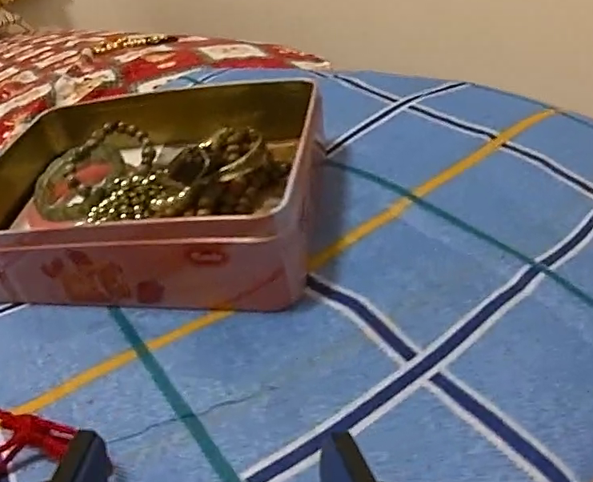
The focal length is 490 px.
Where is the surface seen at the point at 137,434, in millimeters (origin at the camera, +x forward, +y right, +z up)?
(160, -56, -69)

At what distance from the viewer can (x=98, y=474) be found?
96mm

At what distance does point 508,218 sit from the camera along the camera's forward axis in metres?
0.227

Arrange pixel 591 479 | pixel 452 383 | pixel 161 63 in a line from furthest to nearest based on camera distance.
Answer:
pixel 161 63 > pixel 452 383 > pixel 591 479

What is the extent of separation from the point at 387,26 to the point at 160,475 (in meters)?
1.440

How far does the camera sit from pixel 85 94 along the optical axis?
0.461 metres

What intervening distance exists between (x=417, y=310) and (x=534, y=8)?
1130mm

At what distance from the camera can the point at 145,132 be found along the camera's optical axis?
11.64 inches

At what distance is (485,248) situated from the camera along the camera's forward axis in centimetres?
21.3

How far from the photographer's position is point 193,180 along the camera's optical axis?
249mm

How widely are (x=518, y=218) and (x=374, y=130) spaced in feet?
0.394

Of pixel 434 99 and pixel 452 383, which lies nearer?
pixel 452 383

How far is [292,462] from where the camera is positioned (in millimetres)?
147

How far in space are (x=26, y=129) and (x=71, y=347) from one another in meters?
0.182

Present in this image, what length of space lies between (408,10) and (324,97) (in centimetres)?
111.1

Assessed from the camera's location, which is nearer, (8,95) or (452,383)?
(452,383)

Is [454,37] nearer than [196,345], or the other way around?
[196,345]

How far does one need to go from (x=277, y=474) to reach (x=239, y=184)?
5.99 inches

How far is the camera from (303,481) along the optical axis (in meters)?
0.141

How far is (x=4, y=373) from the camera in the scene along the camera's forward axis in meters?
0.186

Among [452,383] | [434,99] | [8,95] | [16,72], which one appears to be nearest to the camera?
[452,383]

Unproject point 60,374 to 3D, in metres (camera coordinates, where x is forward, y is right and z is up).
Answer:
(0.185, -0.100, -0.055)

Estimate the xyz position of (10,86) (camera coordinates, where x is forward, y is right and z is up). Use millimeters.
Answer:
(613, -406, 247)
